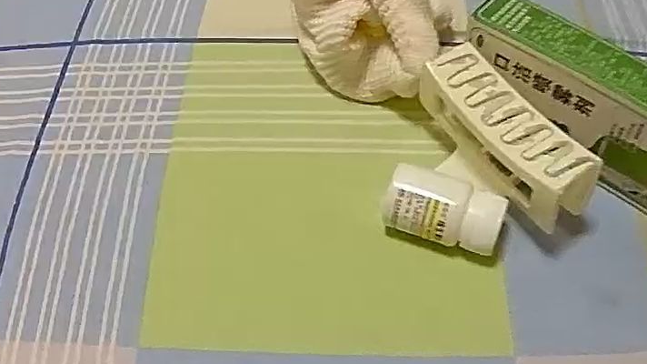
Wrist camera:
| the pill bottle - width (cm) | 3 |
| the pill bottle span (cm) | 5 |
